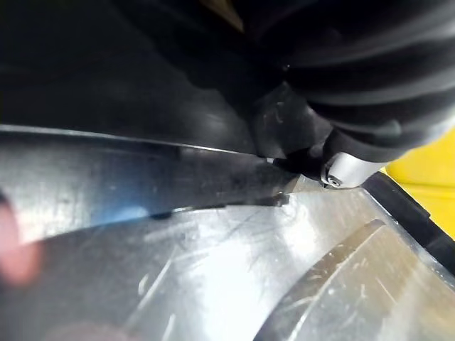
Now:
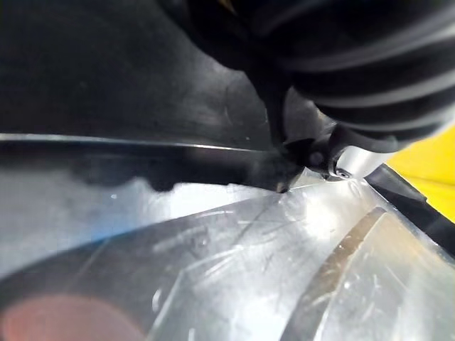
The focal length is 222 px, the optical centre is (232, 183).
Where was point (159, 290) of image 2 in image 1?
moved
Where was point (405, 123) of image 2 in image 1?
on the gripper
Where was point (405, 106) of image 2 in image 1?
on the gripper
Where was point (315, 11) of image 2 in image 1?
on the gripper
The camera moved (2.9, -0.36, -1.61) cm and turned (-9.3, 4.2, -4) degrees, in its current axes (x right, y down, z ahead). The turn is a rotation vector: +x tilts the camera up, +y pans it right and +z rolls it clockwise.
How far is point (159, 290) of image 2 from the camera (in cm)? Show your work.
In image 1: it moved, so can't triangulate
Depth by eye ~ 7.5 cm
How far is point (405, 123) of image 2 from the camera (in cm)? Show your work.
In image 1: it moves with the camera, so can't triangulate
Depth by eye ~ 7.5 cm
